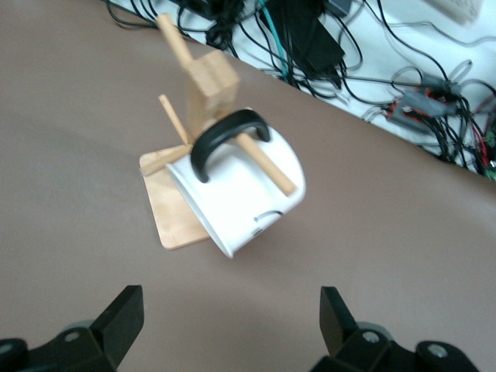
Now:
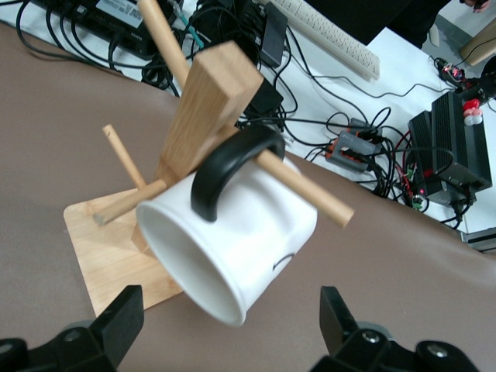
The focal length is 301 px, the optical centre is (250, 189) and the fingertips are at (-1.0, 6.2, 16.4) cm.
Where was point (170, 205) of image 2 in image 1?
[179, 168]
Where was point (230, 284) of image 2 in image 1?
[215, 231]
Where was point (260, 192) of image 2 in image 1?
[247, 162]
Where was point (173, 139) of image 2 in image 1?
[189, 117]
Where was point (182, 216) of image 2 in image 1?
[185, 176]
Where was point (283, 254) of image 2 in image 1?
[265, 210]
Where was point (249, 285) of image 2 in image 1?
[232, 231]
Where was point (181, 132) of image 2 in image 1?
[192, 113]
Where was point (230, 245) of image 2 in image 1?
[217, 200]
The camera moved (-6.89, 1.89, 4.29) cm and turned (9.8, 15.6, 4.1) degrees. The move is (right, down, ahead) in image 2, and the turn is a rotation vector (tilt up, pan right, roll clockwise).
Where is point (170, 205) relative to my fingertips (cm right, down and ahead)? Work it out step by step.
In image 1: (179, 168)
Lens distortion: small
Without the rotation = (179, 168) rotated by (-9.8, -15.6, -4.1) degrees = (84, 229)
Disparity in x = 84 - 170 = -86 px
Pixels from centre = 84 - 250 = -166 px
Depth = (focal length × move right - pixels from centre × move ahead) / disparity = (301 × (-6.89) - (-166) × 4.29) / (-86) = (-2073.89 - (-712.14)) / (-86) = -1361.75 / (-86) = 15.8 cm
Right of the camera = (x - centre x) × depth / focal length = (170 - 250) × 15.8 / 301 = -4.2 cm
Down from the camera = (y - centre y) × depth / focal length = (205 - 189) × 15.8 / 301 = 0.8 cm
Offset = (right, down, depth) - fingertips = (-4.2, 0.8, 15.8) - (-1.0, 6.2, 16.4) = (-3.2, -5.4, -0.6) cm
Would closing now pinch that exact spot? no
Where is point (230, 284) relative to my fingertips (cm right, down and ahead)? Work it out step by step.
In image 1: (215, 231)
Lens distortion: small
Without the rotation = (215, 231) rotated by (-9.8, -15.6, -4.1) degrees = (129, 297)
Disparity in x = 129 - 230 = -101 px
Pixels from centre = 129 - 250 = -121 px
Depth = (focal length × move right - pixels from centre × move ahead) / disparity = (301 × (-6.89) - (-121) × 4.29) / (-101) = (-2073.89 - (-519.09)) / (-101) = -1554.8 / (-101) = 15.4 cm
Right of the camera = (x - centre x) × depth / focal length = (230 - 250) × 15.4 / 301 = -1.0 cm
Down from the camera = (y - centre y) × depth / focal length = (284 - 189) × 15.4 / 301 = 4.9 cm
Offset = (right, down, depth) - fingertips = (-1.0, 4.9, 15.4) - (-1.0, 6.2, 16.4) = (0.0, -1.3, -1.0) cm
Would closing now pinch that exact spot? maybe
